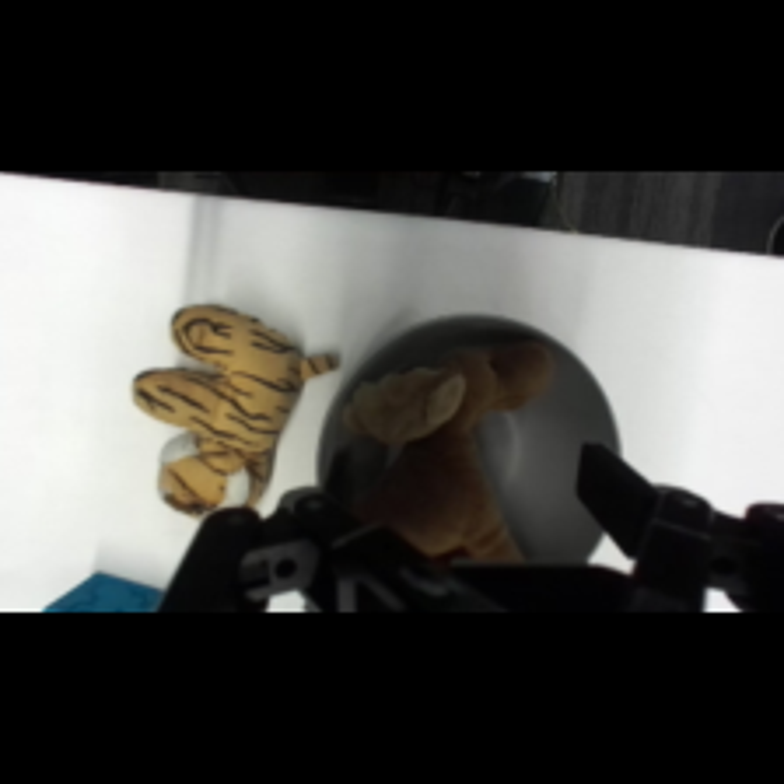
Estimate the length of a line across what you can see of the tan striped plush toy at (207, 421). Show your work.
Actual size ≈ 12.2 cm
Opposite edges: (165, 494), (265, 322)
Apparent size = √((265 - 165)² + (494 - 322)²) = 199 px
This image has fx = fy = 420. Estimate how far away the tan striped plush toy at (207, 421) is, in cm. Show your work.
Depth = focal length × actual size / apparent size = 420 × 12.2 / 199 = 25.7 cm
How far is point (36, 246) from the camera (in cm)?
28.7
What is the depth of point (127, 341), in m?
0.29
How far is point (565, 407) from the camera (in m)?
0.28
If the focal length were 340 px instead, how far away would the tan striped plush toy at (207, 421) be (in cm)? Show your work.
Depth = focal length × actual size / apparent size = 340 × 12.2 / 199 = 20.8 cm
